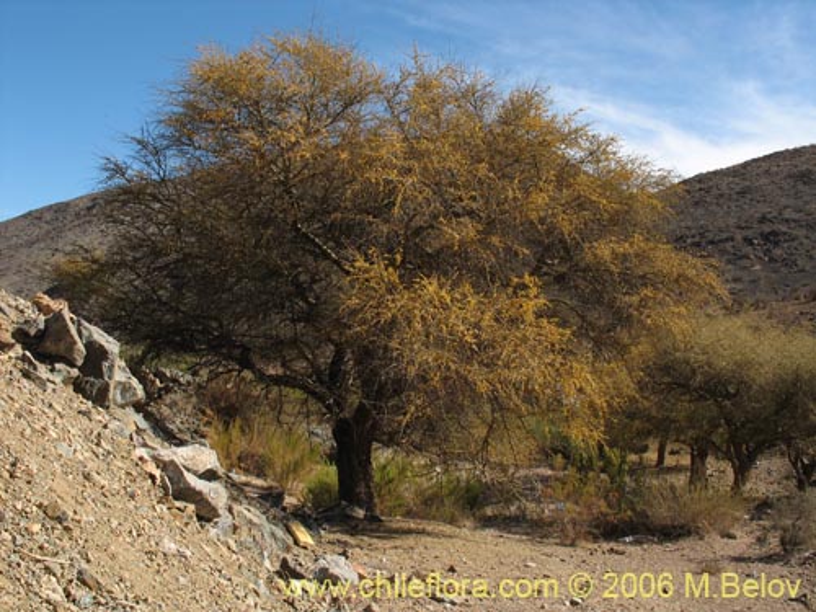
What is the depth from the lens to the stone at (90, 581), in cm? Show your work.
Edges: (77, 570), (102, 591)
True span parallel to the image plane: about 18.3 cm
Span in the image = sqrt((102 - 77)^2 + (591 - 570)^2) = 33 px
Focal length: about 910 px
Depth = focal length * true span / span in the image = 910 * 18.3 / 33 = 504.6 cm
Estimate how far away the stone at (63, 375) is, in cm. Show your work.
Edges: (51, 367), (78, 377)
True span parallel to the image plane: about 23.5 cm
Span in the image = sqrt((78 - 51)^2 + (377 - 367)^2) = 29 px
Depth = focal length * true span / span in the image = 910 * 23.5 / 29 = 737.4 cm
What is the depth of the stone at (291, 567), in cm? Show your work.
Edges: (280, 562), (306, 577)
True span parallel to the image plane: about 25.3 cm
Span in the image = sqrt((306 - 280)^2 + (577 - 562)^2) = 30 px
Depth = focal length * true span / span in the image = 910 * 25.3 / 30 = 767.4 cm
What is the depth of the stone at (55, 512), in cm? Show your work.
Edges: (46, 503), (66, 522)
True span parallel to the image plane: about 16.6 cm
Span in the image = sqrt((66 - 46)^2 + (522 - 503)^2) = 28 px
Depth = focal length * true span / span in the image = 910 * 16.6 / 28 = 539.5 cm
